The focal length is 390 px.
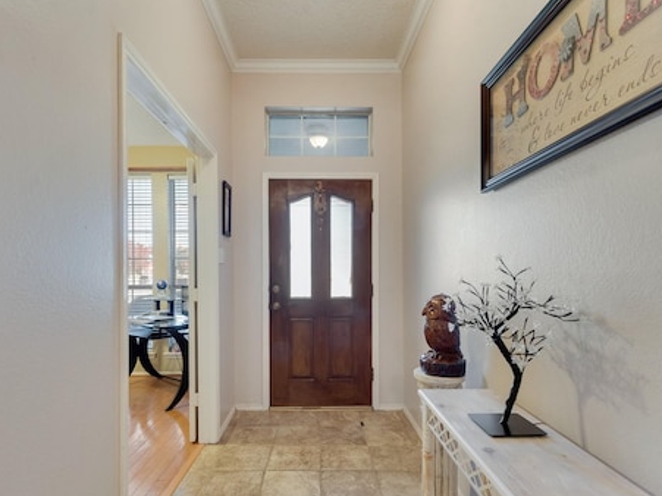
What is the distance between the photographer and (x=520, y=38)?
1481 mm

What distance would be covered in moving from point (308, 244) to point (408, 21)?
6.00 ft

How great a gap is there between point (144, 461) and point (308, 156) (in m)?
2.62

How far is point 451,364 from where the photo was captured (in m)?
1.85

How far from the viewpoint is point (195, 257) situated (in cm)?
277

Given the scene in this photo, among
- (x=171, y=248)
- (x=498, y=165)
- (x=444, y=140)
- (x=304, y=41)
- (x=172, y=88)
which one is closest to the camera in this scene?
(x=498, y=165)

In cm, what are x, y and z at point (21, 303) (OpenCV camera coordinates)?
(-73, 13, 90)

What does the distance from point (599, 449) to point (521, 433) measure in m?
0.19

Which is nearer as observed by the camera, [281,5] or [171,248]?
[281,5]

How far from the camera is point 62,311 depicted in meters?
1.05

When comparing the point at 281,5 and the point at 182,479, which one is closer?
the point at 182,479

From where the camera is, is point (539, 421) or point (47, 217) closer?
point (47, 217)

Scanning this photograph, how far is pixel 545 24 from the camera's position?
4.39 feet

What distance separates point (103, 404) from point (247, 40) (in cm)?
286

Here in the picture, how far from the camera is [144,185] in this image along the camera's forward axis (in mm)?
4664

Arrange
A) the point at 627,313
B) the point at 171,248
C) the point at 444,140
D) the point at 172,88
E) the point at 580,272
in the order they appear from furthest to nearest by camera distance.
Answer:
the point at 171,248 > the point at 444,140 > the point at 172,88 > the point at 580,272 > the point at 627,313

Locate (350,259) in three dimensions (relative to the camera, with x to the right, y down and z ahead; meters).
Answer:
(0.16, 0.11, 3.48)

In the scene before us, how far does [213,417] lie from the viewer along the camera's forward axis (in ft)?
8.76

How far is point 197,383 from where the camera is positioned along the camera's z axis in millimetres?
2714

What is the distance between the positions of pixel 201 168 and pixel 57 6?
173cm

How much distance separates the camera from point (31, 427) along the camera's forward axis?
919mm

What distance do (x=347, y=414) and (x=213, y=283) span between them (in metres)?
1.58

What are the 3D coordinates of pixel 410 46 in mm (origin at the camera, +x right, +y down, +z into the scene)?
(606, -1547, 3177)
